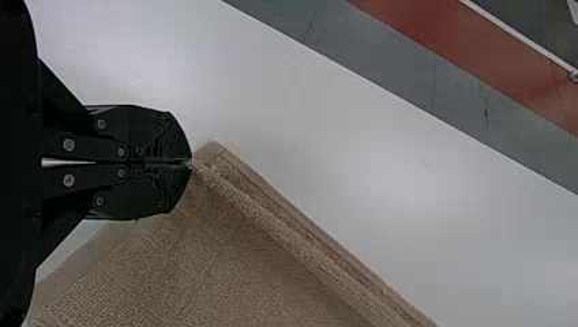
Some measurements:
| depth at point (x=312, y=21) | 164 centimetres |
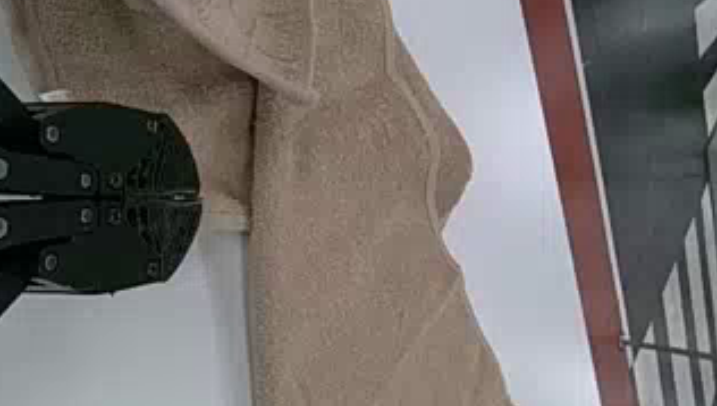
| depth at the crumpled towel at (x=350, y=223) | 33 centimetres |
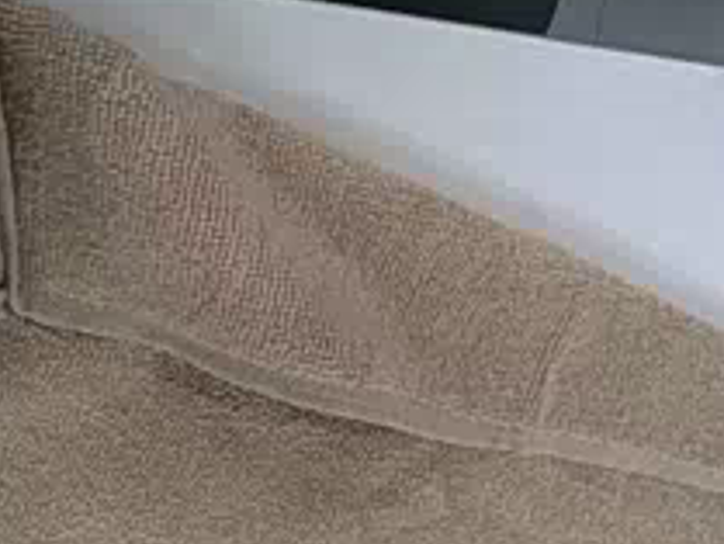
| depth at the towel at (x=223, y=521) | 24 centimetres |
